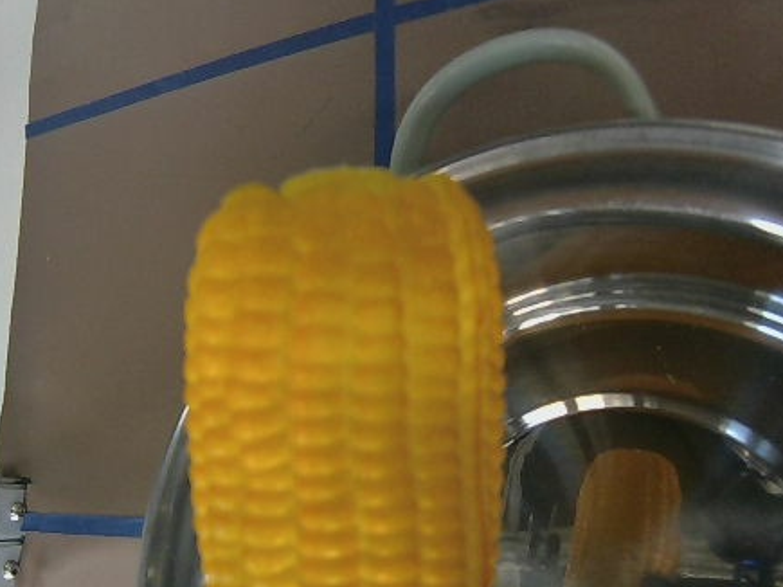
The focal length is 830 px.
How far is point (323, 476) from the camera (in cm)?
12.1
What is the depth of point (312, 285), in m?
0.119
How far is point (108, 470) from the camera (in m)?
0.429
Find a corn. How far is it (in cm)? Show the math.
Position in the image: (346, 391)
Edges: (193, 494), (499, 494)
Span in the image = 499 - 193 = 306 px
Real span ≈ 4.8 cm
Distance = focal length · real span / span in the image = 830 · 4.8 / 306 = 13.0 cm
